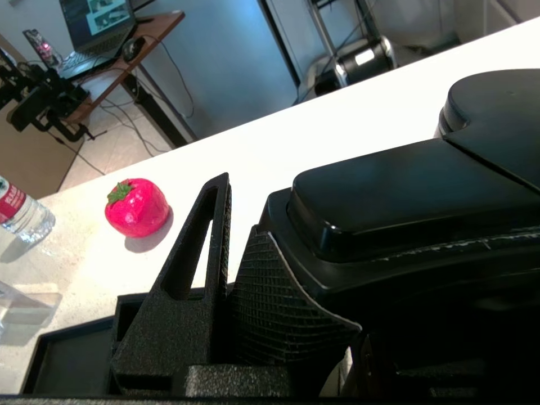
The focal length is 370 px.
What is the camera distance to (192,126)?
6.541ft

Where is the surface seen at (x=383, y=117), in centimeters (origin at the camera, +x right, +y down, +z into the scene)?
(13.0, -9.8, 42.9)

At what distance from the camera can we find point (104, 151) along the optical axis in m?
2.488

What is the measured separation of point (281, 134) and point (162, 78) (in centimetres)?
145.2

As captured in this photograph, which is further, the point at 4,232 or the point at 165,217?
the point at 4,232

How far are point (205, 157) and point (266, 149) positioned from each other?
98mm

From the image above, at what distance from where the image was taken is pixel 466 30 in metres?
1.427

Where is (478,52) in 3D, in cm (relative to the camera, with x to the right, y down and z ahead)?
(24.1, -17.4, 43.6)

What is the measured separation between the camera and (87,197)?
602 millimetres

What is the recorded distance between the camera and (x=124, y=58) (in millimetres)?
1095

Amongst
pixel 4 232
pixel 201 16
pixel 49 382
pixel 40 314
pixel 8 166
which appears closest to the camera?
pixel 49 382

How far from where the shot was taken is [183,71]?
5.640 ft

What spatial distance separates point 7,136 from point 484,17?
2.716 meters

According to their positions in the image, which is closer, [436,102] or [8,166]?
[436,102]

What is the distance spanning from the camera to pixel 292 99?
1.858 meters

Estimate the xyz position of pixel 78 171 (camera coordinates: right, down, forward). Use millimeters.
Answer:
(-1448, -236, 2666)

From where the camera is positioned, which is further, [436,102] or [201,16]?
[201,16]

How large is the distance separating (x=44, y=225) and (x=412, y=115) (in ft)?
1.893

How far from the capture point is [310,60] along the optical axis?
5.604 ft

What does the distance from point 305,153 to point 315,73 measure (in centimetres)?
127.3

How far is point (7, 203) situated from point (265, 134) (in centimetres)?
41.1

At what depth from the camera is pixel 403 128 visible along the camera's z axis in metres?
0.409

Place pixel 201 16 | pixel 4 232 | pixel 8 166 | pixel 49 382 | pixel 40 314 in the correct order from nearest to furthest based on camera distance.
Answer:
pixel 49 382 → pixel 40 314 → pixel 4 232 → pixel 201 16 → pixel 8 166
